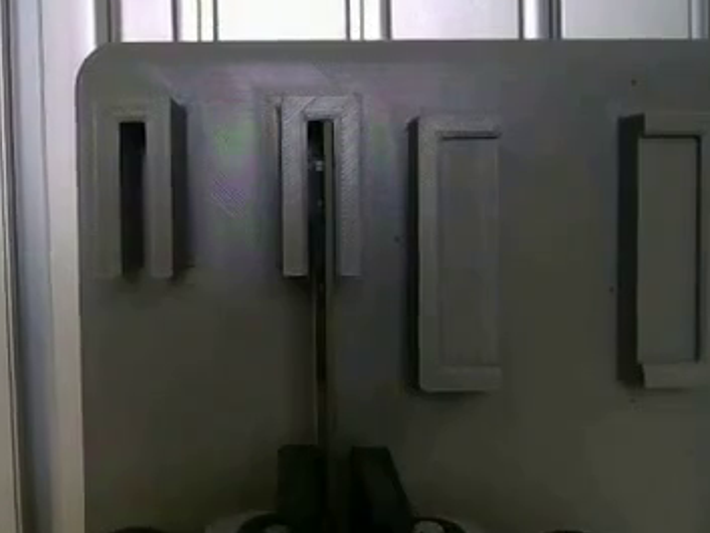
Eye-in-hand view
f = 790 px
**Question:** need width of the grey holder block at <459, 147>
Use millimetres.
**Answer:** 17 millimetres.

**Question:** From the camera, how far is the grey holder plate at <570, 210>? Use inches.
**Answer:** 6.9 inches.

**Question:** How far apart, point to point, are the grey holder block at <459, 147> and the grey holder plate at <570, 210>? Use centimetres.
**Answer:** 3.0 centimetres.

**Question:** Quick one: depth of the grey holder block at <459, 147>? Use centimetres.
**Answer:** 16.8 centimetres.

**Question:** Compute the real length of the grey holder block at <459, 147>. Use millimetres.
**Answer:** 58 millimetres.

